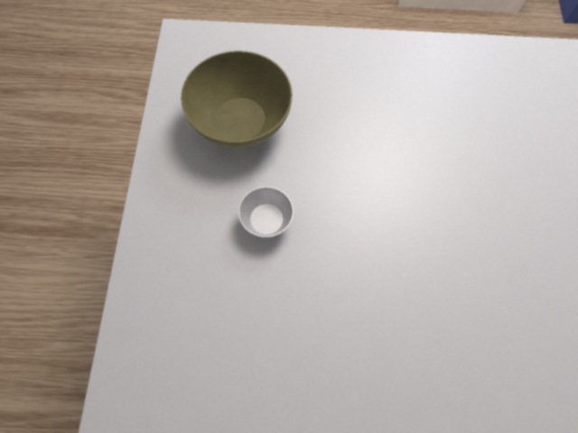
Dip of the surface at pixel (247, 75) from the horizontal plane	53°
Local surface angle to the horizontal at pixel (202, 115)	45°
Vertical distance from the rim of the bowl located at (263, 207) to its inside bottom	37 mm
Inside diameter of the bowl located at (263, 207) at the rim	97 mm
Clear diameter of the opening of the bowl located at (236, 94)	208 mm
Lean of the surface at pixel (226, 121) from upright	90°
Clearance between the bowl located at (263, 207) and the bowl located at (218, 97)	83 mm
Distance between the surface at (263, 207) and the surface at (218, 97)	267 mm
